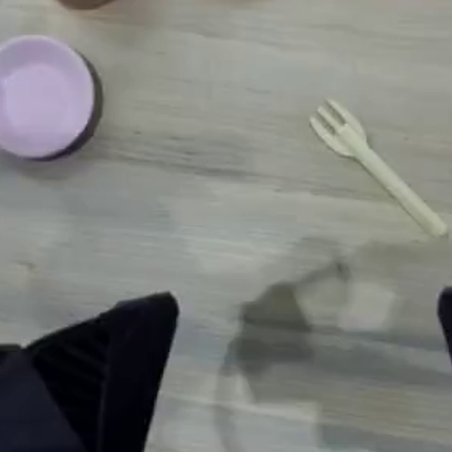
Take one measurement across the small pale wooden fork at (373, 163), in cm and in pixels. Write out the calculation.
Physical size ~ 11.4 cm
Endpoints: (317, 107), (445, 235)
Size in the image = sqrt((445 - 317)**2 + (235 - 107)**2) = 181 px
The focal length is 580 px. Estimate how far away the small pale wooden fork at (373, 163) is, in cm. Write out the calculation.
Depth = focal length * physical size / size in the image = 580 * 11.4 / 181 = 36.5 cm
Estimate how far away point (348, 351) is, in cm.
37.0
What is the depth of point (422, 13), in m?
0.371
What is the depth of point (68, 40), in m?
0.380
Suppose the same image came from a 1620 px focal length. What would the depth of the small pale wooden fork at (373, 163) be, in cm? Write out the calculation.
Depth = focal length * physical size / size in the image = 1620 * 11.4 / 181 = 102.0 cm
